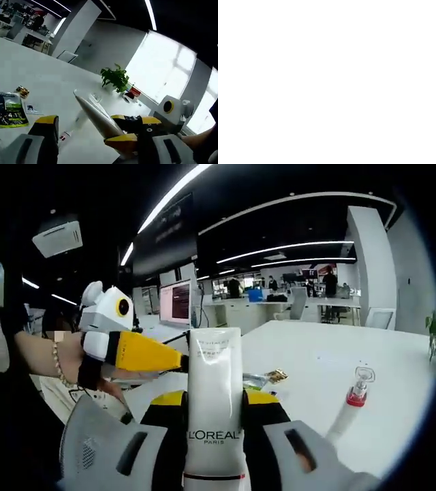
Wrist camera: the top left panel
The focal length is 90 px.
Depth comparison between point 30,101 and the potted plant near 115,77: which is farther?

the potted plant near 115,77

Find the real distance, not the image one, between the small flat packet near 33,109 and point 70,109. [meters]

0.197m

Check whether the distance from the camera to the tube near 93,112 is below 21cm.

yes

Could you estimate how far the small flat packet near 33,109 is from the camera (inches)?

10.2in

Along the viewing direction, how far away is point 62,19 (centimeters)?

478.2cm

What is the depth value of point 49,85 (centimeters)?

47.4cm

